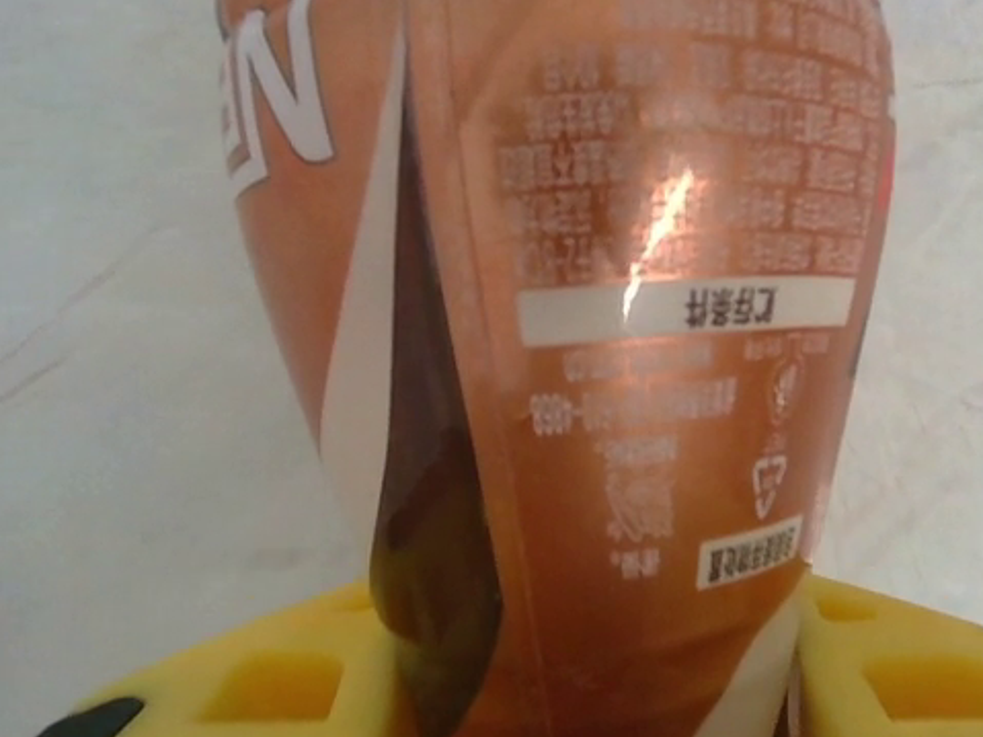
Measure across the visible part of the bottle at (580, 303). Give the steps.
Actual span ≈ 5.2 cm
Opposite edges: (267, 303), (871, 303)
Apparent span = 871 - 267 = 604 px
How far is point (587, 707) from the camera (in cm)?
6.1
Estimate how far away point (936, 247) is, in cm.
13.7
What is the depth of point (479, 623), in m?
0.061
